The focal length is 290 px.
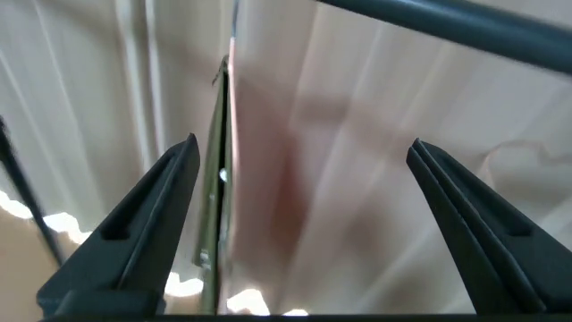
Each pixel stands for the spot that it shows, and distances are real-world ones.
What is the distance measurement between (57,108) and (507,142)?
0.781 meters

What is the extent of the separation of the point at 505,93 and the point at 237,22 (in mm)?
367

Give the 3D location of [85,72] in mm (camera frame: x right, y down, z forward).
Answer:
(-331, -148, 478)

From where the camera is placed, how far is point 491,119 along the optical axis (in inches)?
16.18

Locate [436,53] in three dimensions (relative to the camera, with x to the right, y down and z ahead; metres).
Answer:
(0.191, -0.136, 0.365)

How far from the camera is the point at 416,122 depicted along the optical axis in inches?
17.27

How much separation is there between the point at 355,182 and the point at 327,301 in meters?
0.535

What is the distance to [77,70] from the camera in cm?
47.8

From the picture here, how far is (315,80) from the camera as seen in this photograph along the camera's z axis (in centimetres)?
42.1

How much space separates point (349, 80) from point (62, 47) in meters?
0.450

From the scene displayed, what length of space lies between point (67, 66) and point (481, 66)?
24.39 inches

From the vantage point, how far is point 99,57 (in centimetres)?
45.5

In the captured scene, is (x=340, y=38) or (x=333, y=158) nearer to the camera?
(x=340, y=38)

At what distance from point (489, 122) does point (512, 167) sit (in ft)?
0.356

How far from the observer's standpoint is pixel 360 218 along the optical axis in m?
0.615

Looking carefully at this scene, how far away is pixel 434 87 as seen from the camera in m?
0.394

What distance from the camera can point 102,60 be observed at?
459 mm

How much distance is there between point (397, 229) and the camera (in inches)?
24.37

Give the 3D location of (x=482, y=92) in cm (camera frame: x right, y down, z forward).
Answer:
(26.4, -9.2, 38.6)
